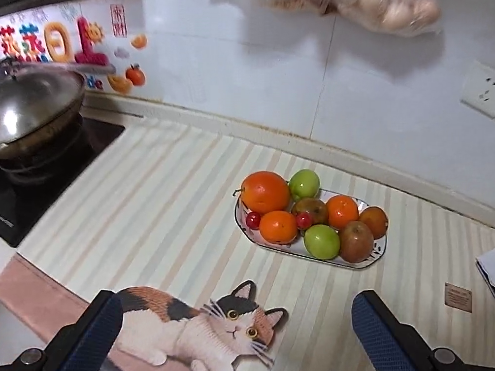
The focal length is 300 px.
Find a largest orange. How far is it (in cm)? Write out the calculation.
Pixel: (264, 191)
Edges: (240, 198), (287, 186)
Apparent size = sqrt((287 - 240)**2 + (198 - 186)**2) = 49 px
Real size ~ 8.2 cm
Distance = focal length * real size / apparent size = 300 * 8.2 / 49 = 50.2 cm
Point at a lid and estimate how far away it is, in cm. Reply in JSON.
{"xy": [16, 107], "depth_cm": 46.5}
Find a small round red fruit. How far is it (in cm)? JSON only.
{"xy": [253, 220], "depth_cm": 49.4}
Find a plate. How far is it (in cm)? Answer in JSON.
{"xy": [297, 249], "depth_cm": 49.4}
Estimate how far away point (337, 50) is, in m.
0.466
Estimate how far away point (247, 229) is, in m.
0.500
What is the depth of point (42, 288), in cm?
42.6
